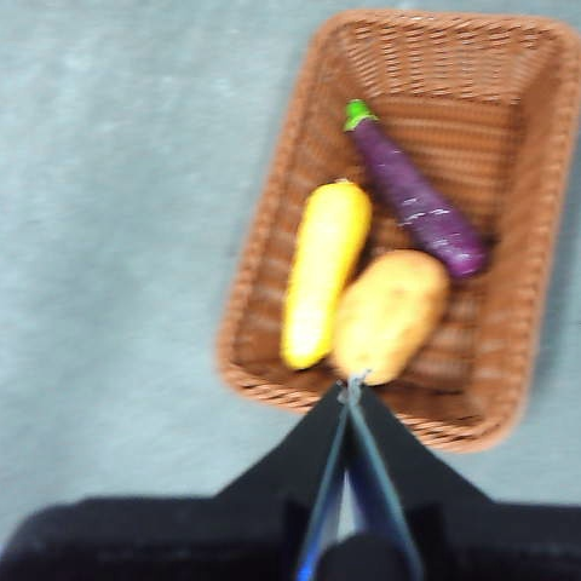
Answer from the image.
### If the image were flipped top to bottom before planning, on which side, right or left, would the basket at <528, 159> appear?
Right.

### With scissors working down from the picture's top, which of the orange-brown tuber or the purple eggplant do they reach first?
The purple eggplant.

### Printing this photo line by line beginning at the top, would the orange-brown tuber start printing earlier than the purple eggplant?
No.

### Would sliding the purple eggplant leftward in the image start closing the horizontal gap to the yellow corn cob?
Yes.

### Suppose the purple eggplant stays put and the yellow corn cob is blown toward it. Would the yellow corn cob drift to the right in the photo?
Yes.

